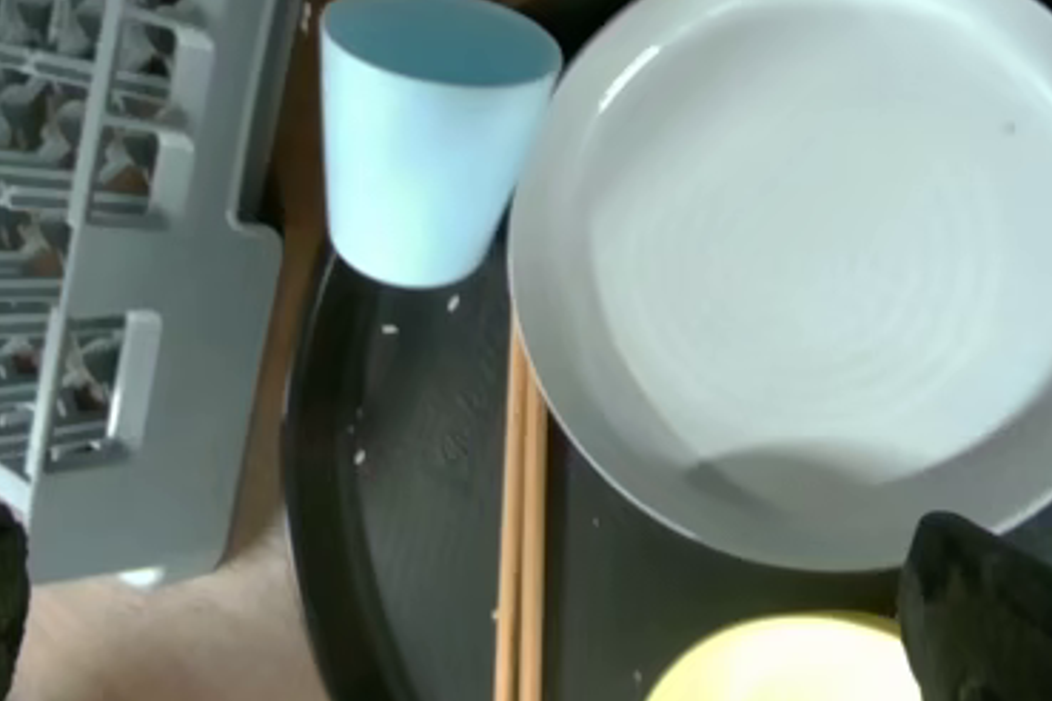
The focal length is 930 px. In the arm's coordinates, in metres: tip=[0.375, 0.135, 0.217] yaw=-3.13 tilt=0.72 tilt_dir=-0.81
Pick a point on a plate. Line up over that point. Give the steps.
Plate: pixel (839, 249)
Going straight down, the gripper lands at: (832, 378)
Offset right in the image ~ 0.003 m
Offset up in the image ~ 0.039 m
Image right, in the arm's axes = (cos(yaw), sin(yaw)) = (cos(-3.13), sin(-3.13)) = (-1.000, -0.012)
Image up, in the arm's axes = (-sin(yaw), cos(yaw)) = (0.012, -1.000)
Move = offset right * image right + offset up * image up = 0.003 * (-1.000, -0.012) + 0.039 * (0.012, -1.000) = (-0.003, -0.039) m
New position = tip + move = (0.375, 0.135) + (-0.003, -0.039) = (0.372, 0.096) m
Length of the move = sqrt((-0.003)**2 + (-0.039)**2) = 0.039 m
Lined up before moving (within 0.02 m)? 0.039 >= 0.02, so no
